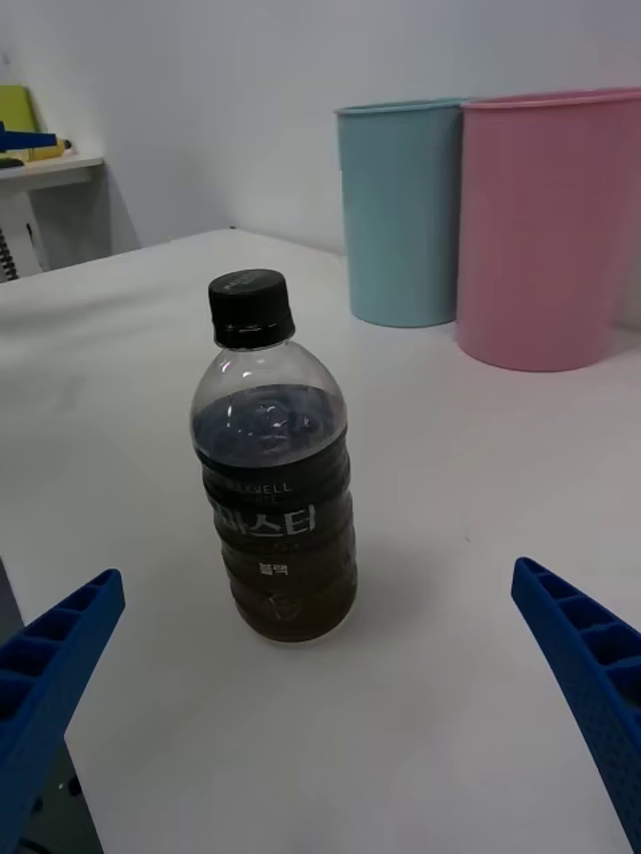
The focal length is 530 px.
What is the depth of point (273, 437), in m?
0.202
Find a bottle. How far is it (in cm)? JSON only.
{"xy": [267, 434], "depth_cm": 20.2}
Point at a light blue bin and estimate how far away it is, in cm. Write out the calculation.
Pixel: (401, 182)
Edge pixels: (398, 103), (412, 326)
Span in pixels = sqrt((412 - 398)**2 + (326 - 103)**2) = 223 px
Actual span ~ 22.1 cm
Distance from the camera = focal length * actual span / span in pixels = 530 * 22.1 / 223 = 52.5 cm
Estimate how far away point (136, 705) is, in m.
0.251
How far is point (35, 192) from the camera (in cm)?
238.8
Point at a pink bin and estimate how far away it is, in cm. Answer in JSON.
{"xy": [550, 218], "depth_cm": 41.9}
